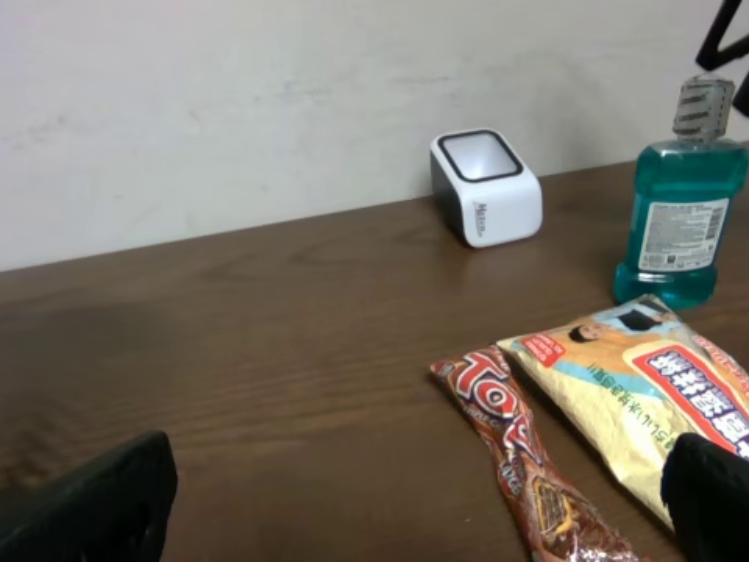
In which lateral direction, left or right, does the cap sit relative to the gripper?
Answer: right
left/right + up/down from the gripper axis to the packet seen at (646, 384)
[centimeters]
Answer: right by 13.0; down by 10.4
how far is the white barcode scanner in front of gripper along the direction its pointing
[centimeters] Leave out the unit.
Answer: 41.6
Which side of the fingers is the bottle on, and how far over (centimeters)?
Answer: right by 19.1
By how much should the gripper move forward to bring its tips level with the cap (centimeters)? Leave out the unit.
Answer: 27.8
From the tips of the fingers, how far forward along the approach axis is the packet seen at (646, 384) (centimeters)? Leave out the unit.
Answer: 15.8
